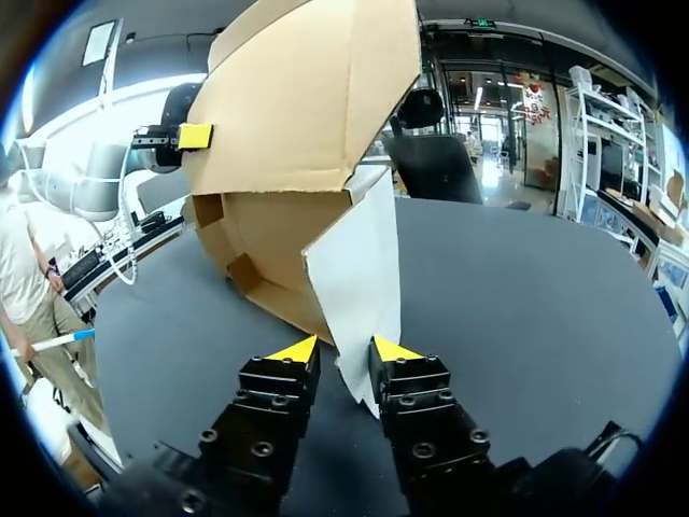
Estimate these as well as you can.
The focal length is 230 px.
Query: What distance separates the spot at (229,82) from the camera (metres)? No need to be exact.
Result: The camera is 0.12 m from the spot at (229,82).
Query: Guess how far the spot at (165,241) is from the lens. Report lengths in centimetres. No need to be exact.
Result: About 102 cm.
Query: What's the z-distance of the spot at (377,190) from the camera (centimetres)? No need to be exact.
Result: I'd say 10 cm.
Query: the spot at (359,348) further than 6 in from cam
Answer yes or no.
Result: No.
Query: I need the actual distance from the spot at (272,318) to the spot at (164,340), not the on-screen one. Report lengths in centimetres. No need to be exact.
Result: ~15 cm
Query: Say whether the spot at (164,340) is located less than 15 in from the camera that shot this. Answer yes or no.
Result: Yes.
